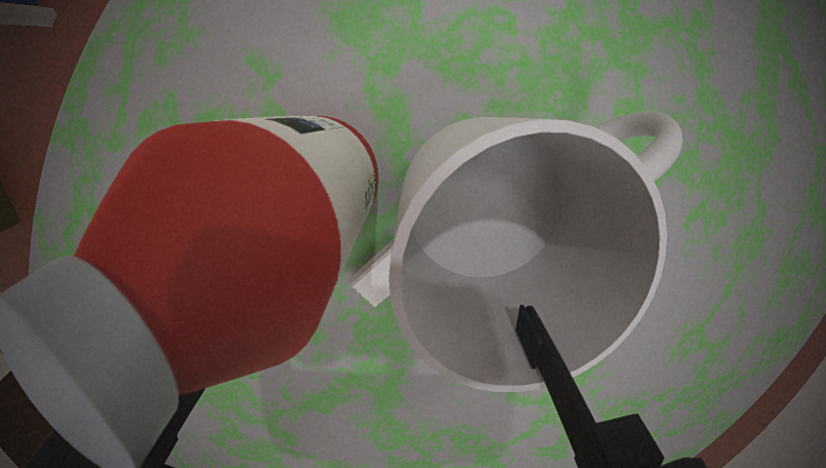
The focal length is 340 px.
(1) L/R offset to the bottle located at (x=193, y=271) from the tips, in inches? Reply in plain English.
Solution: Measured left/right from the fingertips, the bottle located at (x=193, y=271) sits 0.7 in to the left.
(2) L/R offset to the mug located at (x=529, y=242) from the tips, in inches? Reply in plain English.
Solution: Measured left/right from the fingertips, the mug located at (x=529, y=242) sits 2.8 in to the right.
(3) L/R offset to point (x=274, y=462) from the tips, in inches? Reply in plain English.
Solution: Measured left/right from the fingertips, point (x=274, y=462) sits 4.5 in to the left.
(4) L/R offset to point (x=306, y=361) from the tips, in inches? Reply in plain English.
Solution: Measured left/right from the fingertips, point (x=306, y=361) sits 2.2 in to the left.
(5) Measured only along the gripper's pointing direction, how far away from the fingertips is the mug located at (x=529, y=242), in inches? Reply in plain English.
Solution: Ignoring sideways offset, the mug located at (x=529, y=242) is ahead of the fingertips along the tool axis by 2.0 in.
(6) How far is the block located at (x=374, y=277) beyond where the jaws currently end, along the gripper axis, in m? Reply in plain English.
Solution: Looking down the gripper's axis, the fingertips are behind the block located at (x=374, y=277) by 0.040 m.
